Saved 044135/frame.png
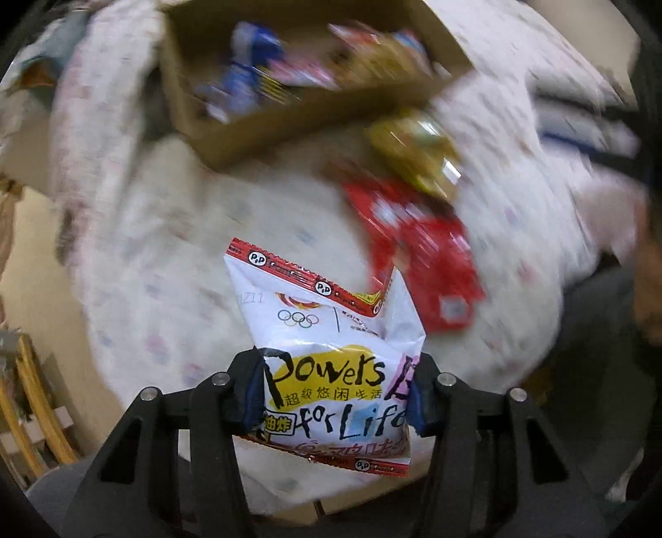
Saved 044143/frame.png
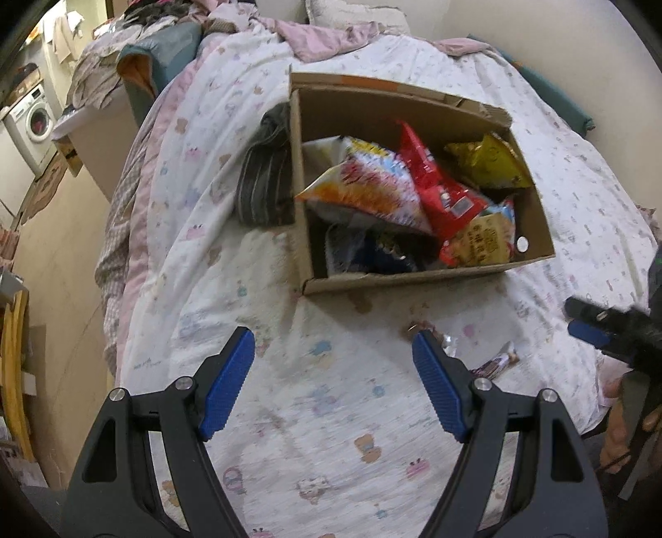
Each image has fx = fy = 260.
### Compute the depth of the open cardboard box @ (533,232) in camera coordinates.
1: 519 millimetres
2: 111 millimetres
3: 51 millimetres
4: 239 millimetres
4

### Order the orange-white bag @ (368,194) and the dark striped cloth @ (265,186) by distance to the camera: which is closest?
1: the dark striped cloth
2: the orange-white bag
2

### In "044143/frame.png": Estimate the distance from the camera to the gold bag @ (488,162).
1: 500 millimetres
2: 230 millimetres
2

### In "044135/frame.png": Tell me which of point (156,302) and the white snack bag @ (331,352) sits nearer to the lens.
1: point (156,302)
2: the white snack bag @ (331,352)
2

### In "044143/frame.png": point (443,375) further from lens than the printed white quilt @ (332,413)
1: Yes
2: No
2

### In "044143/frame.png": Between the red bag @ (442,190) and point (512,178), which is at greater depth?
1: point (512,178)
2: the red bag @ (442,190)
1

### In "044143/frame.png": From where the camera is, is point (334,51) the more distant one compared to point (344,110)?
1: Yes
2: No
1

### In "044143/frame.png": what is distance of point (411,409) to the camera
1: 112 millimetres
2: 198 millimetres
2

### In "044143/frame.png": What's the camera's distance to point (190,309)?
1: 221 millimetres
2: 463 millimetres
1

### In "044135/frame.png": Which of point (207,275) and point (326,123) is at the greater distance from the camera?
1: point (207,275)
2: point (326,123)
2

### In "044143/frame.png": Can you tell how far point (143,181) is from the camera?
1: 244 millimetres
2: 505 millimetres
1

